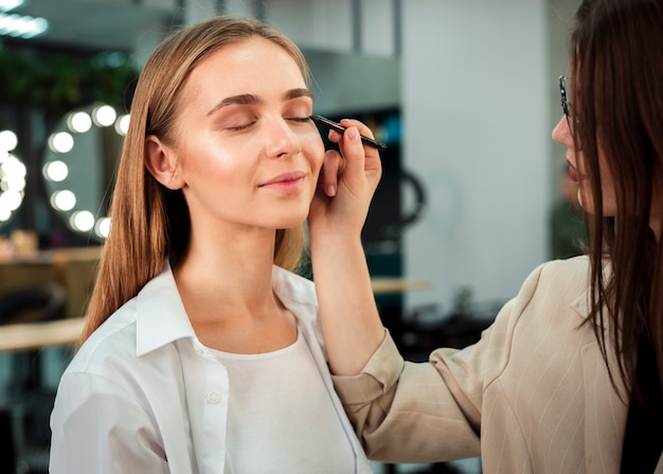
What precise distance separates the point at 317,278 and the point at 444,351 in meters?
0.31

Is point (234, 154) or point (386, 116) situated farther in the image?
point (386, 116)

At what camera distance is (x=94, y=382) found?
3.68 feet

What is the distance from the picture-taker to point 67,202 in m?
7.72

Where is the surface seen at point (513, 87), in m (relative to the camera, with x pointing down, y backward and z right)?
(-1.33, -6.94, 1.62)

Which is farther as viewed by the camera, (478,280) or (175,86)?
(478,280)

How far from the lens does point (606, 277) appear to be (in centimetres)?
138

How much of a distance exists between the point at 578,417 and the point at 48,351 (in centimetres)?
664

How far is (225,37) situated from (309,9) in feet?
19.0

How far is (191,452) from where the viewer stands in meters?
1.20

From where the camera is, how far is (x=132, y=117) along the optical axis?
4.43 feet

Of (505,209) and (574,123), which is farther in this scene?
(505,209)

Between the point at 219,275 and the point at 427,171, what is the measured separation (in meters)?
6.43

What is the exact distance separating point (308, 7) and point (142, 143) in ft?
19.1

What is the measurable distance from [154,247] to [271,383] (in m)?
0.32

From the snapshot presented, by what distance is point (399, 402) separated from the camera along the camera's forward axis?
4.73 ft

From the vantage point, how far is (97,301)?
1.36 meters

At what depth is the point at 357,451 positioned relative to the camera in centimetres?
137

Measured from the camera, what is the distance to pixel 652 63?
1.07m

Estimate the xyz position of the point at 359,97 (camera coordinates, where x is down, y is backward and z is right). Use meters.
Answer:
(-1.36, -7.57, 0.27)

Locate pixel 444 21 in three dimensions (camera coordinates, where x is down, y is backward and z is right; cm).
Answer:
(-202, -730, 106)
